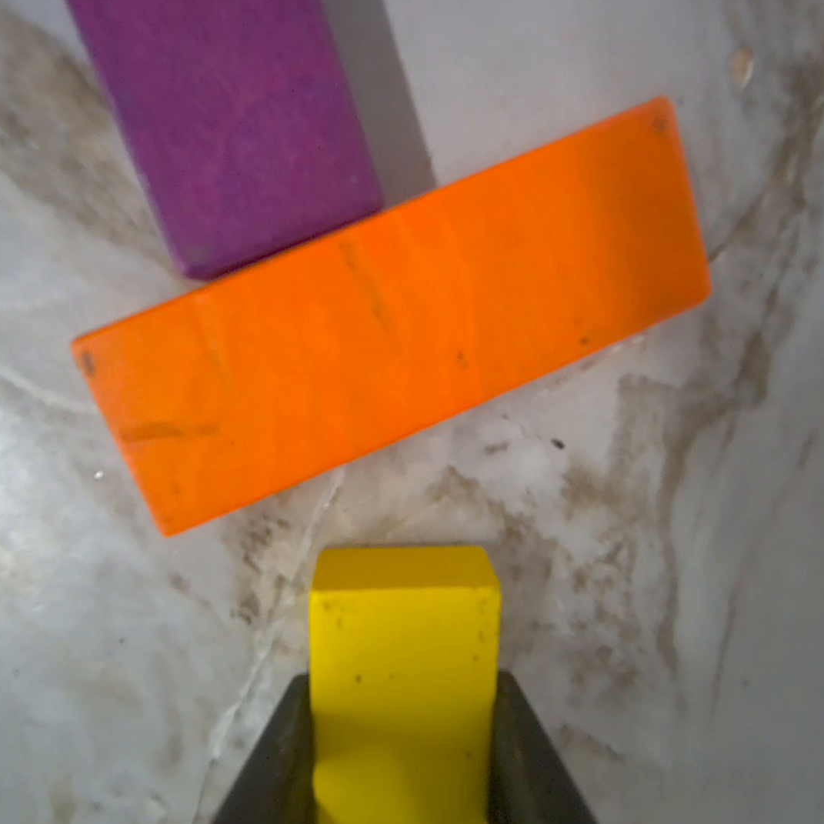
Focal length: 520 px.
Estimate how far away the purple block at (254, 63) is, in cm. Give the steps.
Actual size ≈ 2.8 cm
Edge pixels: (118, 118), (331, 32)
Size in the image = √((331 - 118)² + (118 - 32)²) = 230 px
Depth = focal length × actual size / size in the image = 520 × 2.8 / 230 = 6.3 cm
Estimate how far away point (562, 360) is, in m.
0.077
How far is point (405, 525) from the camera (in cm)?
9.4
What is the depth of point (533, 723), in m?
0.080
